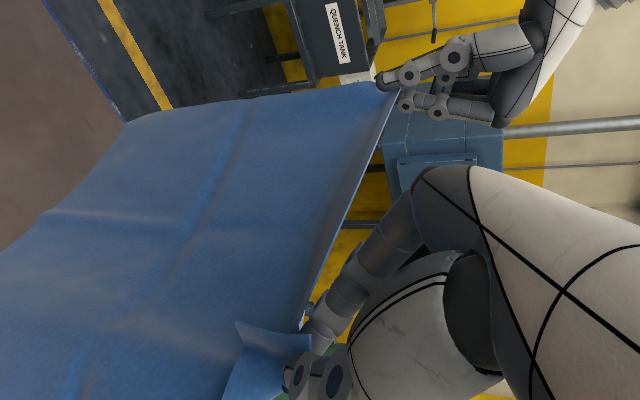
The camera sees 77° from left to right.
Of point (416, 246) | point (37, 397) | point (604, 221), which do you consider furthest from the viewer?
point (37, 397)

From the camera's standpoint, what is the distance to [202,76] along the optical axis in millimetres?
2072

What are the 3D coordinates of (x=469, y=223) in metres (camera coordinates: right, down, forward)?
(0.034, 0.005, 0.092)

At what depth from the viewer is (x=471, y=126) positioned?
214.7 centimetres

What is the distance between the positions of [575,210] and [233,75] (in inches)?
96.06

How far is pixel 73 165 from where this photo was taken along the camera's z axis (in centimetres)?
54.3

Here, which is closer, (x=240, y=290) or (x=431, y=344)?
(x=431, y=344)

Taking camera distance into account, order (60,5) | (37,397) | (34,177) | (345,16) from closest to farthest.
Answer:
(37,397) < (34,177) < (60,5) < (345,16)

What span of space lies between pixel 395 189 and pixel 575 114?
1.321 m

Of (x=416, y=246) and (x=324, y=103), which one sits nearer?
(x=416, y=246)

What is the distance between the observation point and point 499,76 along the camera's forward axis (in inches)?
12.69

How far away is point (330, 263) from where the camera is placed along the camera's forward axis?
11.053 feet

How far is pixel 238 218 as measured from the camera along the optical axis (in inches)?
11.79

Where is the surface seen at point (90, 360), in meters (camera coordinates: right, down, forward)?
(-0.122, 0.085, 0.212)

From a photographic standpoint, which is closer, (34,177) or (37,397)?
(37,397)

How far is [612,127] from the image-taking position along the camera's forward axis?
2345 mm

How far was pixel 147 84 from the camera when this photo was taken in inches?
67.82

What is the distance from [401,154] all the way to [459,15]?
93.7cm

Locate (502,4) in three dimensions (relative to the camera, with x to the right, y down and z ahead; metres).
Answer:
(1.050, -1.125, 2.301)

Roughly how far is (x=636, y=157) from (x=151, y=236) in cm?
333.1

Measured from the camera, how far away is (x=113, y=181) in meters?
0.367

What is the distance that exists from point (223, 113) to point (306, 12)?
5.891ft

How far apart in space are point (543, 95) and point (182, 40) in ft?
7.272
